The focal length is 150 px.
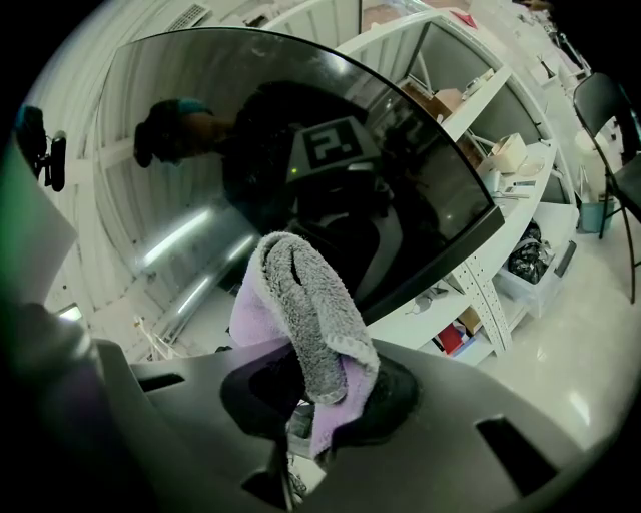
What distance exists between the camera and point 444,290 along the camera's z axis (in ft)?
1.652

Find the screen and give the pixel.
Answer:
[300, 150]

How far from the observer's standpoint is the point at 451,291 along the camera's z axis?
1.561 ft

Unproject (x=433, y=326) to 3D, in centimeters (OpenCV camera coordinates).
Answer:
(41.0, 25.8, 47.0)

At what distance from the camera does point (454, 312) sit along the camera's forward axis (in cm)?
42.8

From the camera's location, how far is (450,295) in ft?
1.546

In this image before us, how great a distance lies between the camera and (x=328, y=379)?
0.067 meters

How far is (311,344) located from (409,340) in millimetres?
628

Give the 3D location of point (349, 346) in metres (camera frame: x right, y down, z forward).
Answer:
(0.011, 0.040, 0.062)

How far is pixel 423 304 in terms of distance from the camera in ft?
1.837

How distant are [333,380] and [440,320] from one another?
0.604 m

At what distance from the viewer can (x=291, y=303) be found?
0.250 ft

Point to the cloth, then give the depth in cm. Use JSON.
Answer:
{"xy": [300, 311], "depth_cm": 7.5}

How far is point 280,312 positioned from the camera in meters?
0.074
